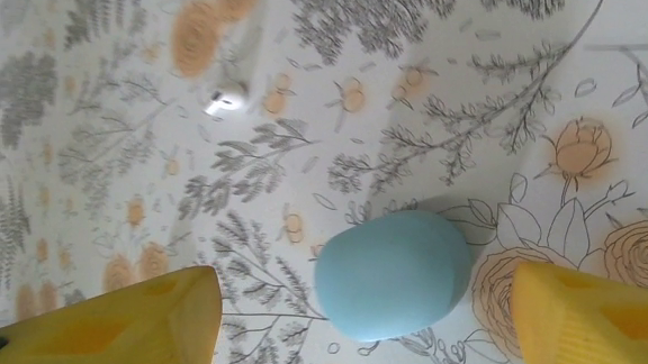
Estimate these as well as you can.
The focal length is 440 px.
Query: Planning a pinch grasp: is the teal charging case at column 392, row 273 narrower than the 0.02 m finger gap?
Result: no
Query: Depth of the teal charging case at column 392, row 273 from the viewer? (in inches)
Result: around 5.9 in
